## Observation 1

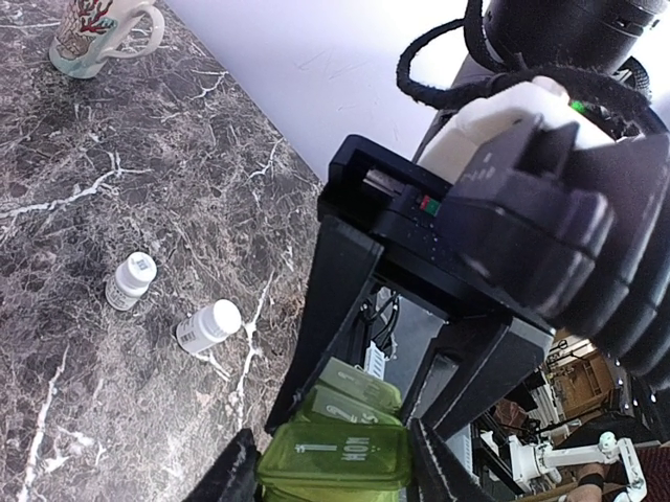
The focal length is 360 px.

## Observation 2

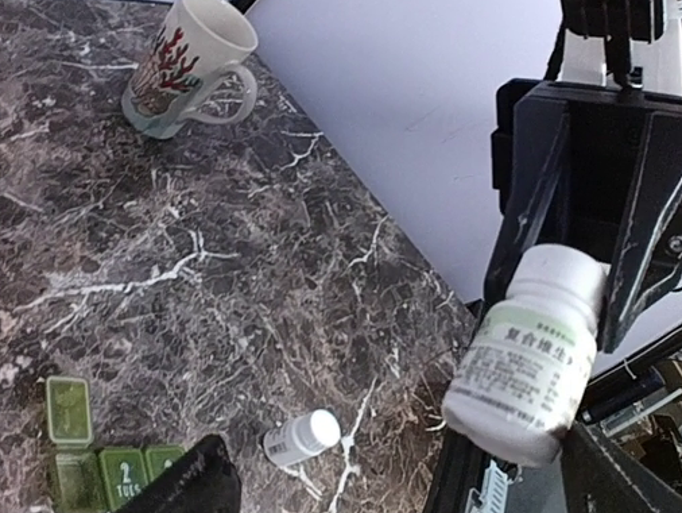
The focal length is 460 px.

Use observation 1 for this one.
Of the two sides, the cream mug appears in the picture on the left.
